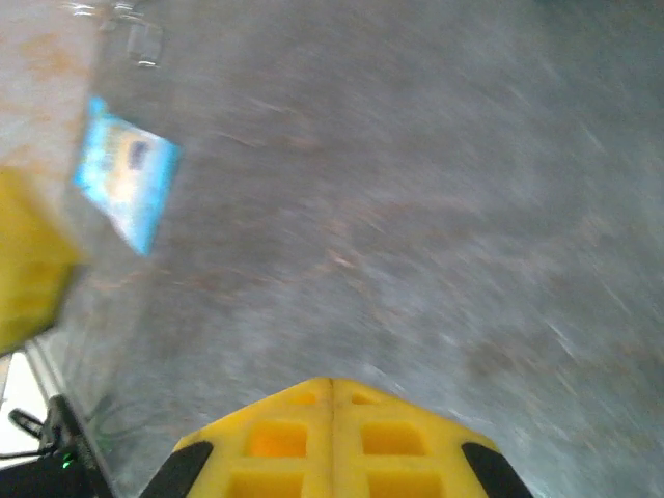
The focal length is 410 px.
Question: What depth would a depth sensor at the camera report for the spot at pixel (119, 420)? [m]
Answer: ~0.324 m

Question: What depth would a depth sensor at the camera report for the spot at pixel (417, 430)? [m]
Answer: ~0.070 m

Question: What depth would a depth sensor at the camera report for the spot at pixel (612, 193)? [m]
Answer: ~0.121 m

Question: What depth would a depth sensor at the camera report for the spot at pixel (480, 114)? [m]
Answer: ~0.151 m

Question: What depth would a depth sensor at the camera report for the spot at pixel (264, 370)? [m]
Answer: ~0.216 m

